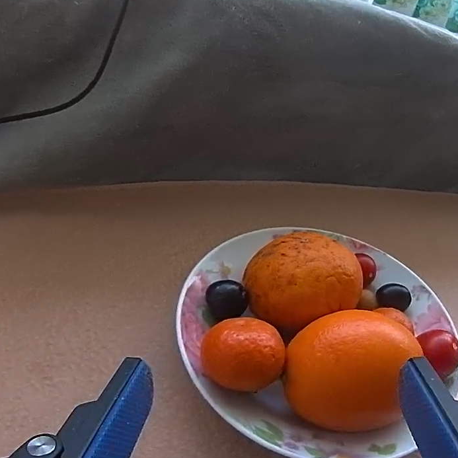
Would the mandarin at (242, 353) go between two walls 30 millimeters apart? no
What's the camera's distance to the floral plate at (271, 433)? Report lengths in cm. Depth: 18.3 centimeters.
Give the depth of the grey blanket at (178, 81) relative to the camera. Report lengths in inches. Maybe 10.6 inches.
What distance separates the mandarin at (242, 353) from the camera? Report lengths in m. 0.183 meters.
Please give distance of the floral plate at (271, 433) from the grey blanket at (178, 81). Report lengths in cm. ~23.8 centimeters
